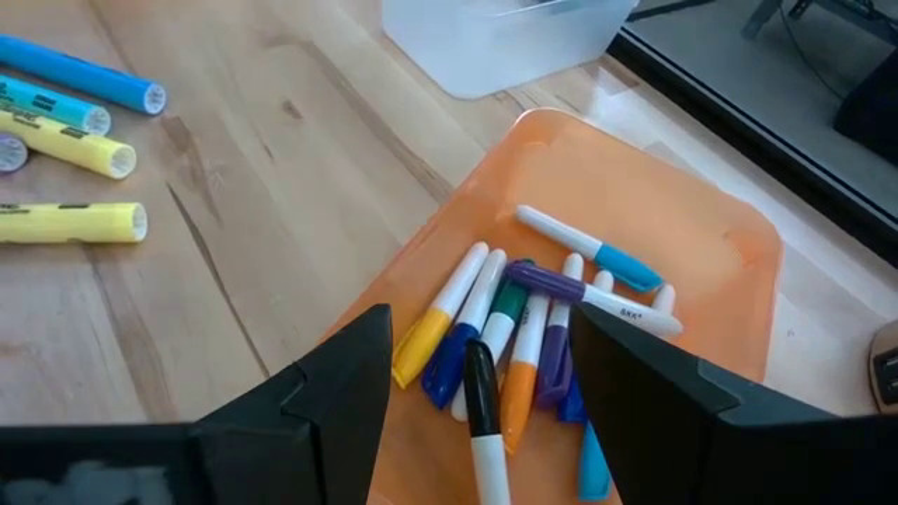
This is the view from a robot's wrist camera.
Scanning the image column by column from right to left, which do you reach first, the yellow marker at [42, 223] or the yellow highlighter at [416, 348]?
The yellow highlighter

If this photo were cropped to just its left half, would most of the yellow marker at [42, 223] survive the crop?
Yes

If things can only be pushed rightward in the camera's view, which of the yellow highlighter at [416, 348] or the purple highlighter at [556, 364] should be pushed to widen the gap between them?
The purple highlighter

